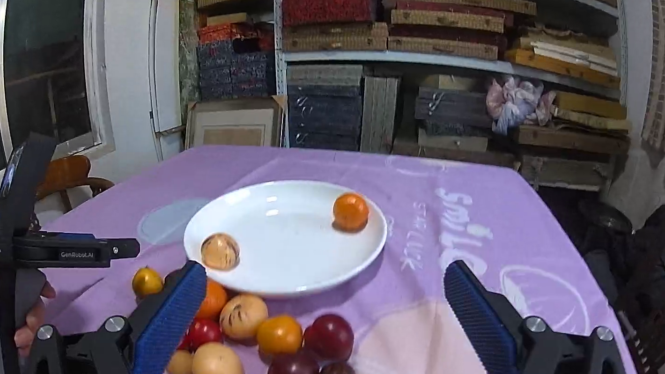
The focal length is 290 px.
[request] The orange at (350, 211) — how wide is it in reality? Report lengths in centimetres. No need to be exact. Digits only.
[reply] 5
